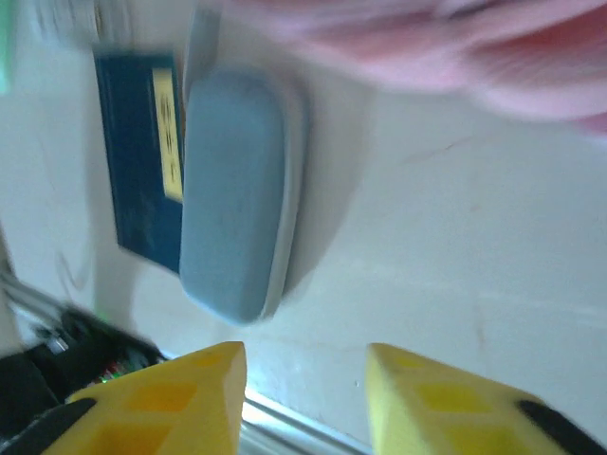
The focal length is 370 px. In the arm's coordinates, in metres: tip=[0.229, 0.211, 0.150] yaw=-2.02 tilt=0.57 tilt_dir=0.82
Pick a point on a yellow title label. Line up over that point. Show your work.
Yellow title label: pixel (163, 76)
Going straight down, the gripper lands at: (437, 226)
Gap right in the image: about -0.199 m
Gap up in the image: about 0.084 m
Image right, in the arm's axes = (cos(yaw), sin(yaw)) = (cos(-2.02), sin(-2.02)) = (-0.434, -0.901)
Image up, in the arm's axes = (-sin(yaw), cos(yaw)) = (0.901, -0.434)
Move = gap right * image right + gap up * image up = -0.199 * (-0.434, -0.901) + 0.084 * (0.901, -0.434) = (0.162, 0.143) m
Goal = tip + move = (0.229, 0.211) + (0.162, 0.143) = (0.391, 0.354) m
Length of the move = sqrt(0.162^2 + 0.143^2) = 0.216 m
Already lined up (within 0.02 m)? 0.216 >= 0.02, so no
